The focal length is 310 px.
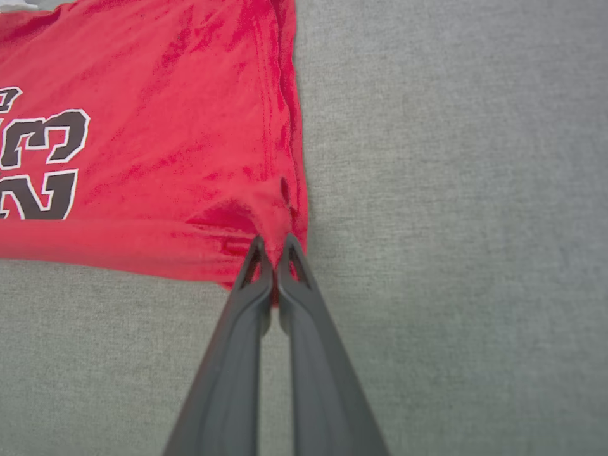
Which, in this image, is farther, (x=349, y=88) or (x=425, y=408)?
(x=349, y=88)

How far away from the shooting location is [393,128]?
167 mm

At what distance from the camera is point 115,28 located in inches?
9.00

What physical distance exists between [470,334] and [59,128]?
0.279 meters

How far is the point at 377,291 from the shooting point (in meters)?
0.148

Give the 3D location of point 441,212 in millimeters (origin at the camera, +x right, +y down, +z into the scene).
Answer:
(64, -7, 153)

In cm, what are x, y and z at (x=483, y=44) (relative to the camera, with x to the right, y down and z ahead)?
(10.0, -10.2, 17.8)

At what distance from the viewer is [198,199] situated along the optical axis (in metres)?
0.168

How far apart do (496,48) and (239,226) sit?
0.561 feet

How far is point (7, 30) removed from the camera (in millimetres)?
240

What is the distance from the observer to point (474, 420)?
0.132m

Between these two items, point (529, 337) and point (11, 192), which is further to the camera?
point (11, 192)

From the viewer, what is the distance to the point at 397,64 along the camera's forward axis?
0.588 ft

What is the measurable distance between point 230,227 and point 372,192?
0.073m

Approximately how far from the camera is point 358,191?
160 millimetres

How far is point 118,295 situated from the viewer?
6.37 inches

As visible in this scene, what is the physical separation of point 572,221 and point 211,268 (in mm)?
168

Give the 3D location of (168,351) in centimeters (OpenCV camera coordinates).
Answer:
(-6.9, 6.3, 15.1)

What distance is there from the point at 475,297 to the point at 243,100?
160mm

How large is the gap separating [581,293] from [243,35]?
0.227 metres

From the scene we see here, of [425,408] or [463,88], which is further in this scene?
[463,88]
